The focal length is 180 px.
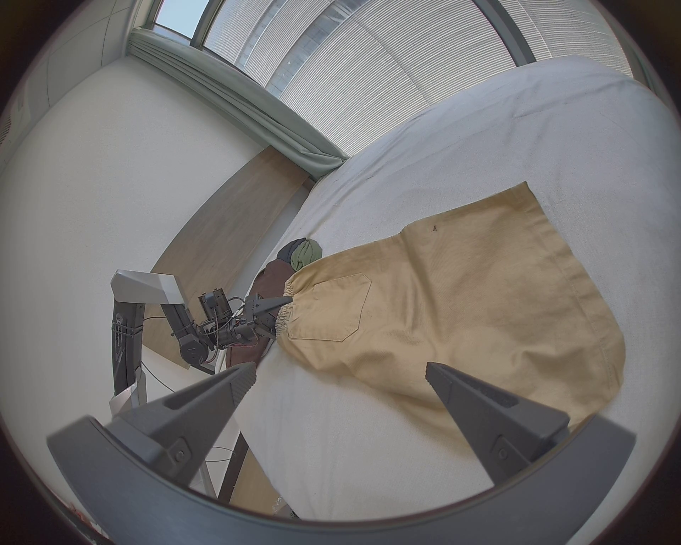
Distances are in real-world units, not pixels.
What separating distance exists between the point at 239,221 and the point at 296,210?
0.415 metres

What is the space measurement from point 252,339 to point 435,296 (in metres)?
0.334

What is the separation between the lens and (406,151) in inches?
20.71

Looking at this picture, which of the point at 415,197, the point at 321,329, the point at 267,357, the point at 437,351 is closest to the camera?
the point at 437,351

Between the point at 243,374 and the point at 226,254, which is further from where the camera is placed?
the point at 226,254

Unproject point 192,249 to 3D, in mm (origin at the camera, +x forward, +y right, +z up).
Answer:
(789, -757, 124)

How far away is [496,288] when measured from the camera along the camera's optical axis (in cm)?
15.4

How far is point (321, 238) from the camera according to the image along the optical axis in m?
0.587

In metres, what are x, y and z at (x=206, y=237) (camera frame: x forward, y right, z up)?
(0.846, -0.709, 0.191)

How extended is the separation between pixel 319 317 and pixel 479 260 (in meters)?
0.247

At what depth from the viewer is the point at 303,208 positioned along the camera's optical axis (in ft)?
3.567

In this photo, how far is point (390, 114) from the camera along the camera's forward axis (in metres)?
0.893

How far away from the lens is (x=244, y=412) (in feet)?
1.157

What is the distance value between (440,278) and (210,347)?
437 millimetres

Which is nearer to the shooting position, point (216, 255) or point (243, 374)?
point (243, 374)

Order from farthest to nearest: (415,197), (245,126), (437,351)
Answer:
(245,126) → (415,197) → (437,351)

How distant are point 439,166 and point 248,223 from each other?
1.010 meters

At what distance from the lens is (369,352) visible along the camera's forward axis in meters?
0.191

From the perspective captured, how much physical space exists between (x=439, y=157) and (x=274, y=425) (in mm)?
671

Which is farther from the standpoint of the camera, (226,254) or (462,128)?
(226,254)

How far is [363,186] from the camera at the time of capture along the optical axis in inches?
23.38

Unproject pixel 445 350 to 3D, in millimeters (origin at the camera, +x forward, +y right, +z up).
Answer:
(165, 109, -79)

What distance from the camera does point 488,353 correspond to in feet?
0.433
